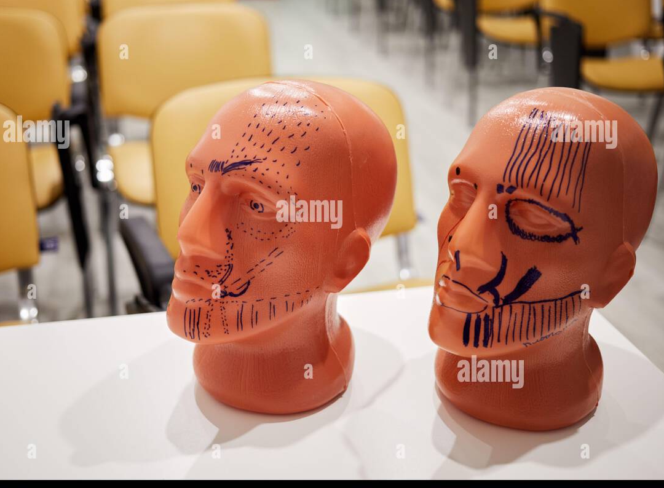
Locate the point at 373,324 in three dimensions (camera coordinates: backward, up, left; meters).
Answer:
(-1.19, -0.13, -0.07)

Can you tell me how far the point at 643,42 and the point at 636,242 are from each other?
377 cm

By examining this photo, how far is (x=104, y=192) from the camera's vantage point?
2141 millimetres

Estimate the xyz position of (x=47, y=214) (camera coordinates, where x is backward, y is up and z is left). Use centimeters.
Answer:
(-295, 12, 116)

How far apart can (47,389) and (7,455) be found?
137 mm

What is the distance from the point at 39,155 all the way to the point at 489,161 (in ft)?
6.13

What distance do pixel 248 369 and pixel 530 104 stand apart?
0.48 m

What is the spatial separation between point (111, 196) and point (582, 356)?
5.18 ft

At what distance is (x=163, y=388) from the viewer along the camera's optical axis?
3.38ft

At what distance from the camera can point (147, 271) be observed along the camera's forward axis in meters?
1.25

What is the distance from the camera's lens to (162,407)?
3.26ft

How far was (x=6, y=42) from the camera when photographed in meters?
2.10

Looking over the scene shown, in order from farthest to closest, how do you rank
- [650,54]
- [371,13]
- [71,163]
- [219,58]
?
[371,13]
[650,54]
[219,58]
[71,163]

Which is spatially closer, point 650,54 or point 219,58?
point 219,58

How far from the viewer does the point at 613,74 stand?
3.24 meters

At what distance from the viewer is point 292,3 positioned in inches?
316

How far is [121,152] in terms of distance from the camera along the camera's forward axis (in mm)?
2338

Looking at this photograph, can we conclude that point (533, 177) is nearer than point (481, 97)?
Yes

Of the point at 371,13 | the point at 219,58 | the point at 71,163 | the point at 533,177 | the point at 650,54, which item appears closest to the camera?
the point at 533,177

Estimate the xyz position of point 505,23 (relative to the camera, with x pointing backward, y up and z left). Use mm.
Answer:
(-4141, 1244, -979)

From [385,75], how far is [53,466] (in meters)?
4.43

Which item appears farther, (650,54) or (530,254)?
(650,54)

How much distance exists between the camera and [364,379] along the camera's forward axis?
105 cm
